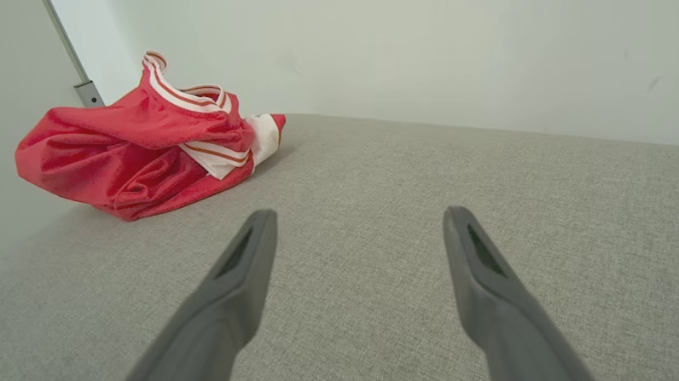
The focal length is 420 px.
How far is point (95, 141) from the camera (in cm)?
38.8
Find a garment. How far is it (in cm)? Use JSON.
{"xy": [144, 152], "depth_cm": 40.1}
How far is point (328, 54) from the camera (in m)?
0.74
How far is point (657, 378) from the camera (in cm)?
17.9
